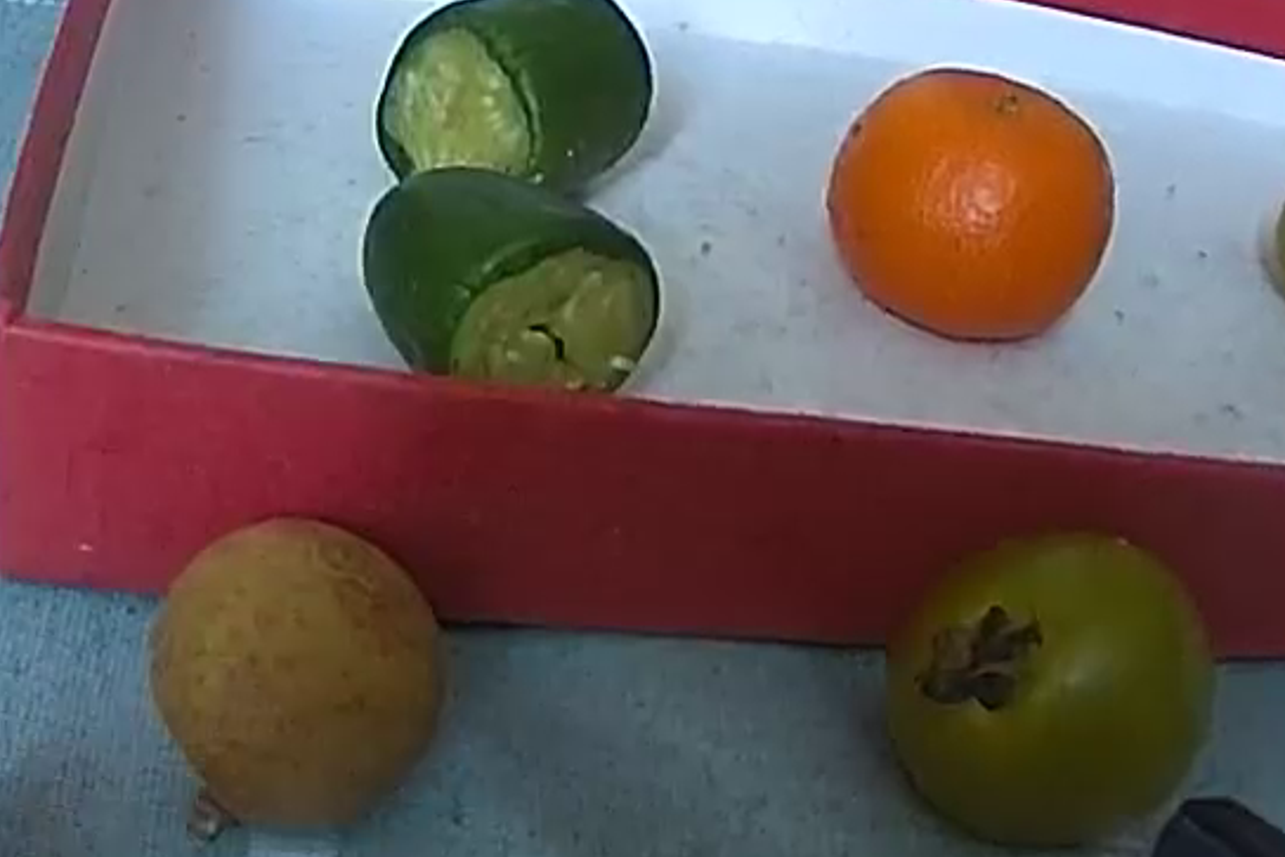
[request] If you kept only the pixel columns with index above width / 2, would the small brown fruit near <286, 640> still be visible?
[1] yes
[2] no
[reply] 2
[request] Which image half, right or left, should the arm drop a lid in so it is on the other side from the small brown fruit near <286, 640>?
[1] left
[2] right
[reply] 2
